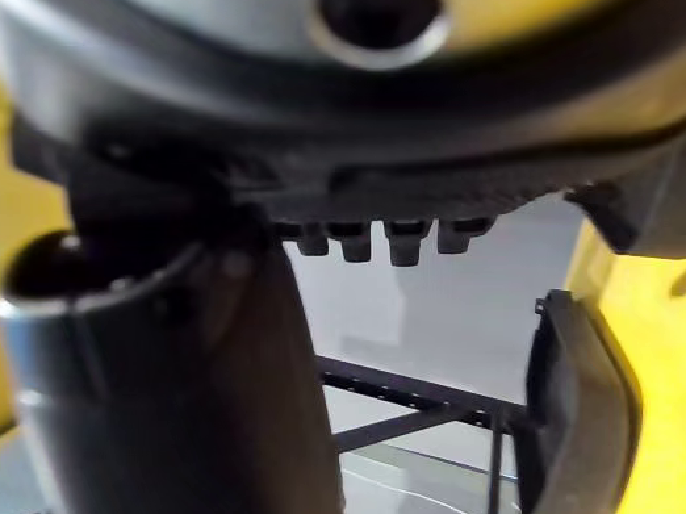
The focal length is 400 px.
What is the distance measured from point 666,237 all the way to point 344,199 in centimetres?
14.5

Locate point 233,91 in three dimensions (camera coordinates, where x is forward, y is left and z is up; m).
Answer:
(0.053, 0.014, 0.021)

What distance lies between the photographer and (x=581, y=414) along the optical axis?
22.1 cm

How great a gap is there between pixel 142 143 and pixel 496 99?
0.159 ft

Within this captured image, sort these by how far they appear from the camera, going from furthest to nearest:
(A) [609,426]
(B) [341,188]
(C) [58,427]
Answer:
(A) [609,426], (B) [341,188], (C) [58,427]

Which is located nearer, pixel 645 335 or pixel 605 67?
pixel 605 67

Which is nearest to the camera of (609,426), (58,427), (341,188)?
(58,427)

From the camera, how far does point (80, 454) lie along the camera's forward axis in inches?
1.83

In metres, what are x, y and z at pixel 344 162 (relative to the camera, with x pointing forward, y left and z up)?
(0.062, 0.000, 0.014)

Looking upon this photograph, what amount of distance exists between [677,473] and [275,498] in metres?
0.190

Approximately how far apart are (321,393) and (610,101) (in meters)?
0.066

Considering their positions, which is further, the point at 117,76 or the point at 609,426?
the point at 609,426

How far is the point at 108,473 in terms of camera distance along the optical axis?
4.7 centimetres

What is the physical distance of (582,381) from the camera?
0.233m

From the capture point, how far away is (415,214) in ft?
0.259

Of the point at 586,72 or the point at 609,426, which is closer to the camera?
the point at 586,72

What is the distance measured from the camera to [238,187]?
6.4cm

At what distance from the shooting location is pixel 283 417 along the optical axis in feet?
0.199

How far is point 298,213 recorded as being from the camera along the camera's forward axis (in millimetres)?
74

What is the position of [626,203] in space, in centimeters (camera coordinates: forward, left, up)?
(14.6, -10.4, 2.0)

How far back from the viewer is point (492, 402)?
0.670 meters

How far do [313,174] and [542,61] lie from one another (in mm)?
34
